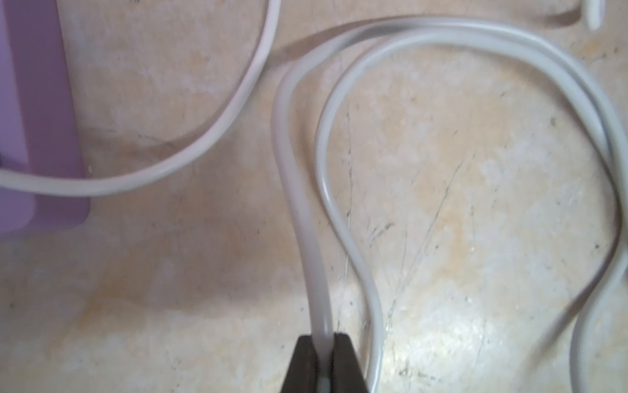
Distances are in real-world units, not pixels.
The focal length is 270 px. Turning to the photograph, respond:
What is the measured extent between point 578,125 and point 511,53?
0.203 ft

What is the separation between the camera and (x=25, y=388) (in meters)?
0.150

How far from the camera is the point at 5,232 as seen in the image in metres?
0.125

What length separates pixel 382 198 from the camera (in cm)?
16.1

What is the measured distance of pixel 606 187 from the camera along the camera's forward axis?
6.56 inches

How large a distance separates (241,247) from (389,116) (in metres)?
0.114

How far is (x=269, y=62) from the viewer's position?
16.3 cm

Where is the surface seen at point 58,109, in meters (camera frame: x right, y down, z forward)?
(-0.134, -0.043, 0.147)

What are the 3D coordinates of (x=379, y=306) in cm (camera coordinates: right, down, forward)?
(3.8, 6.0, 15.7)

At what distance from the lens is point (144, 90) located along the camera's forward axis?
0.159 m

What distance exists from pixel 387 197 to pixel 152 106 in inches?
5.74

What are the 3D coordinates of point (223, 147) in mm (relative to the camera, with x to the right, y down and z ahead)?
(-52, -27, 160)

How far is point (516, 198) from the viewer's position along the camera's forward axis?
0.539ft

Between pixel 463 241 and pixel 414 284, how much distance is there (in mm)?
39

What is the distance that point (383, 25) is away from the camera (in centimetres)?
16.5

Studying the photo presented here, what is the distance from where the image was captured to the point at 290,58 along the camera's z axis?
0.163 m

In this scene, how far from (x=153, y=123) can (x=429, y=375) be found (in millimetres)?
211

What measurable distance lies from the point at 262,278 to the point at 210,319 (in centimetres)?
3.6
